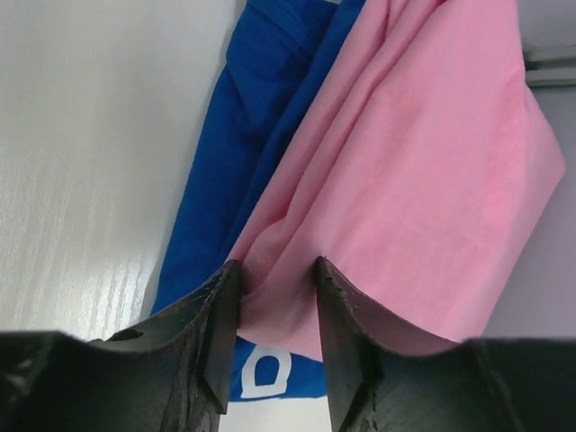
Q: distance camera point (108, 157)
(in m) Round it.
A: Around 0.14 m.
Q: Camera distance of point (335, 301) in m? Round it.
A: Around 0.10 m.
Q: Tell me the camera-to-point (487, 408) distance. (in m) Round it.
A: Around 0.03 m.
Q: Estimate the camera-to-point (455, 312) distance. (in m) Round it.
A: Around 0.22 m.
